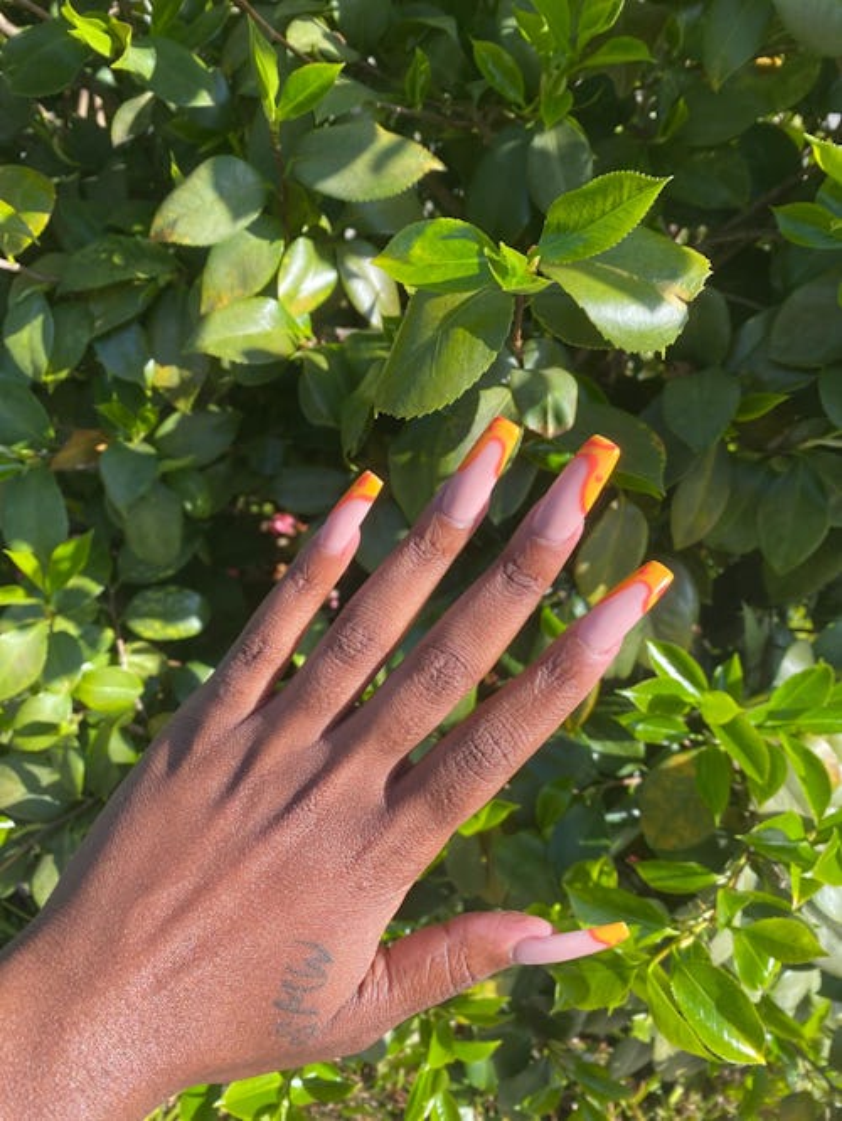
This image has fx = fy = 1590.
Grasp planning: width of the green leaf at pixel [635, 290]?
Around 3.3 cm.

